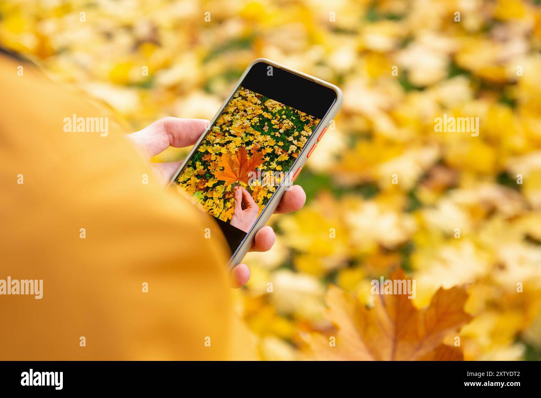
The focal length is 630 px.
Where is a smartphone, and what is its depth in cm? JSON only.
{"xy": [257, 149], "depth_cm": 49.2}
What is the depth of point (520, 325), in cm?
49.6
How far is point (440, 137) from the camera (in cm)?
61.9
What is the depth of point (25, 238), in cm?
27.8
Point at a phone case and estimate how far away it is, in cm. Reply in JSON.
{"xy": [295, 165], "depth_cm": 49.4}
